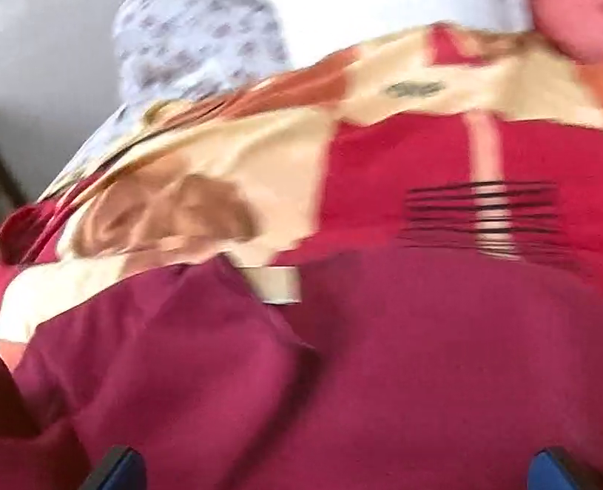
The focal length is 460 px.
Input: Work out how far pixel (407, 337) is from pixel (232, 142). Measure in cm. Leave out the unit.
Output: 27.3
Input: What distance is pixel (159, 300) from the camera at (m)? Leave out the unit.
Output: 0.252
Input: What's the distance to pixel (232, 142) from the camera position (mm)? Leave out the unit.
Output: 399
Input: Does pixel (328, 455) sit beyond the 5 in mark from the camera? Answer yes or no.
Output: Yes.
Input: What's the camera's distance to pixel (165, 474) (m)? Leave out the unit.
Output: 0.197
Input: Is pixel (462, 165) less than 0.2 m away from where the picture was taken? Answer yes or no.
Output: No.
